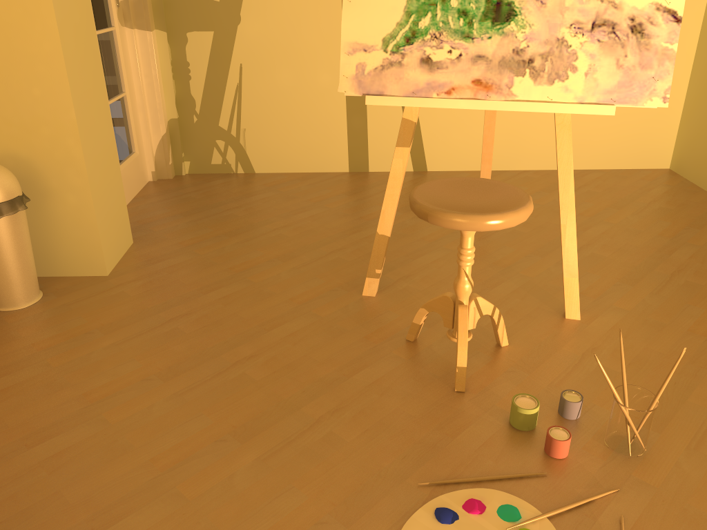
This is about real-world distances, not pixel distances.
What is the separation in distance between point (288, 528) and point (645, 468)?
0.89m

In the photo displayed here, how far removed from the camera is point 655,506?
1.42 meters

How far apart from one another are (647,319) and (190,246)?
75.2 inches

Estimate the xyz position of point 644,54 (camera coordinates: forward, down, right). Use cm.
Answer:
(187, -64, 89)

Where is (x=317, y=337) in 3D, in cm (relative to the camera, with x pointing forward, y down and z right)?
(208, 25, -12)

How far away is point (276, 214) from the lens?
3.13 meters

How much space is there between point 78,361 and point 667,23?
2.10 m

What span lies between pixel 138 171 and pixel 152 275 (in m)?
1.17

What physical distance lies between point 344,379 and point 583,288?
1094mm

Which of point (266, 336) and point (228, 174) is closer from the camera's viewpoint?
point (266, 336)

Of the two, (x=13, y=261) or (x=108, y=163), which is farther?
(x=108, y=163)

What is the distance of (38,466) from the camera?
1.55 m

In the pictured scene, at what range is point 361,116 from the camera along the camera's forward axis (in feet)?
11.9

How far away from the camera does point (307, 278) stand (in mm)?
2482

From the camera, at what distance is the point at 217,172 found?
3772 mm

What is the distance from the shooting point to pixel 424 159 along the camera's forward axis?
12.3 ft

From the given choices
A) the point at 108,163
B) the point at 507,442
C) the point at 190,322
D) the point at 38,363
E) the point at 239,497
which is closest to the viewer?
the point at 239,497

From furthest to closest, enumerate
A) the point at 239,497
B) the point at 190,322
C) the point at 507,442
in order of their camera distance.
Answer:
the point at 190,322 → the point at 507,442 → the point at 239,497

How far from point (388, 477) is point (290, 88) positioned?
262 cm

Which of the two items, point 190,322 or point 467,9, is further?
point 190,322

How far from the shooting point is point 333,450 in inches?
62.6

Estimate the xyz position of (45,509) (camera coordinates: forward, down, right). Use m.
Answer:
(1.42, 0.57, -0.71)

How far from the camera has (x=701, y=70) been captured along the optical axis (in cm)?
346
